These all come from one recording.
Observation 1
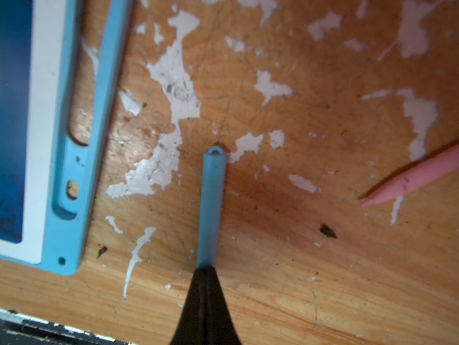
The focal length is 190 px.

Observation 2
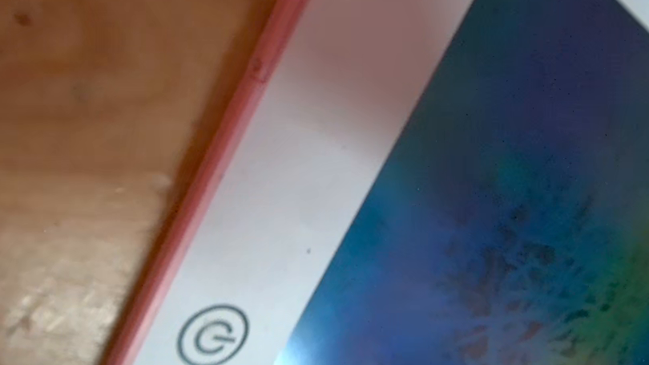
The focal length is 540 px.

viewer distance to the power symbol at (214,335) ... 9.5 cm
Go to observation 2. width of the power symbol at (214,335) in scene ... 1.4 cm
